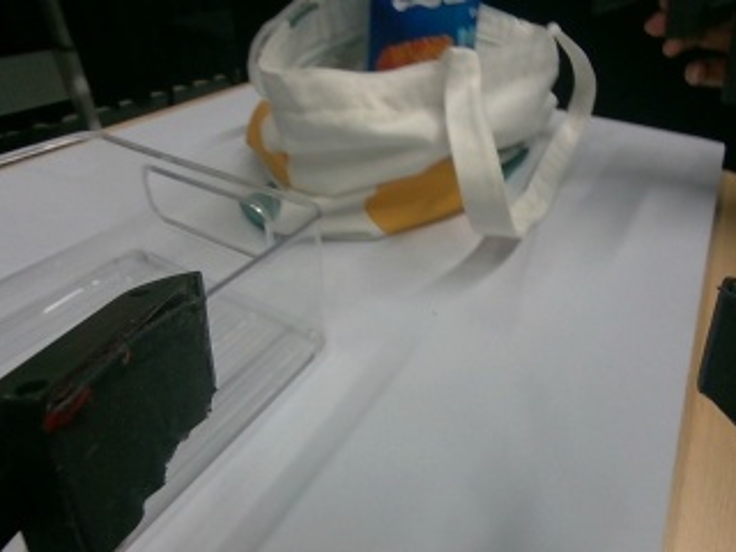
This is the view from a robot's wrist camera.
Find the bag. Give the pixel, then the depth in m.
(405,113), 0.29 metres
